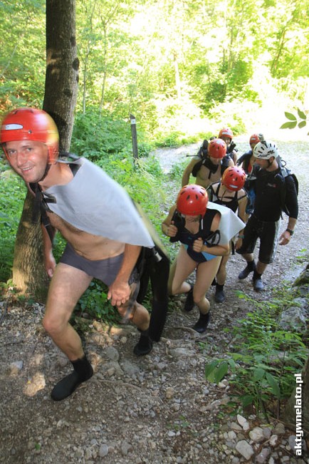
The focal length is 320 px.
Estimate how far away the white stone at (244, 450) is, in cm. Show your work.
Endpoints: (237, 442), (252, 456)
True span ≈ 14.6 cm
Span in pixels = √((252 - 237)² + (456 - 442)²) = 21 px
Depth = focal length · true span / span in pixels = 320 · 14.6 / 21 = 222.5 cm
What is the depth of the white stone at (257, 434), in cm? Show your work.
Endpoints: (248, 435), (264, 435)
True span ≈ 11.5 cm
Span in pixels = 264 - 248 = 16 px
Depth = focal length · true span / span in pixels = 320 · 11.5 / 16 = 230.0 cm
